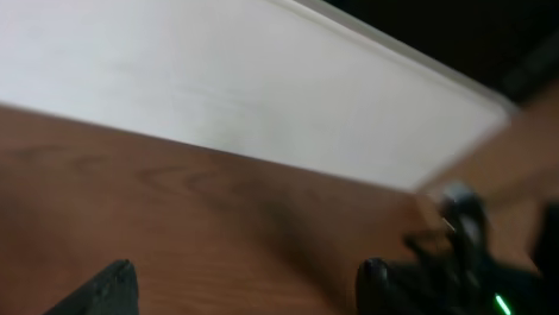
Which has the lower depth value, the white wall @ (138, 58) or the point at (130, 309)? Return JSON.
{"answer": "point at (130, 309)"}
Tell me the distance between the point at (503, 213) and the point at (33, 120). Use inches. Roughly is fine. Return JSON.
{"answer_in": 44}
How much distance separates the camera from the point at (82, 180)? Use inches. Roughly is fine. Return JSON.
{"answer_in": 24}
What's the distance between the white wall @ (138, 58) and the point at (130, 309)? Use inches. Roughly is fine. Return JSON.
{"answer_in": 24}
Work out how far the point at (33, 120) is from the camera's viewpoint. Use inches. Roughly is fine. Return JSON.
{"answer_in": 25}
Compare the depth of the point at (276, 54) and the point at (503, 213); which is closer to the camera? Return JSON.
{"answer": "point at (276, 54)"}
